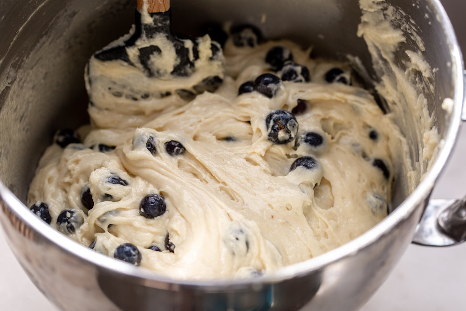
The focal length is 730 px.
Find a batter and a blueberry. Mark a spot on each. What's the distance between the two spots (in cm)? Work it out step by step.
Batter: at (226, 166), depth ~ 34.1 cm
Blueberry: at (281, 127), depth ~ 34.0 cm
Offset across the image ~ 3.1 cm
Depth offset = 34.1 - 34.0 = 0.1 cm
Distance = sqrt(offset across the image**2 + depth offset**2) = sqrt(3.1**2 + 0.1**2) = 3.1 cm
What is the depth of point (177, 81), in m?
0.38
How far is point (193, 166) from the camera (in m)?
0.34
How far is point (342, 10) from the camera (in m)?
0.37
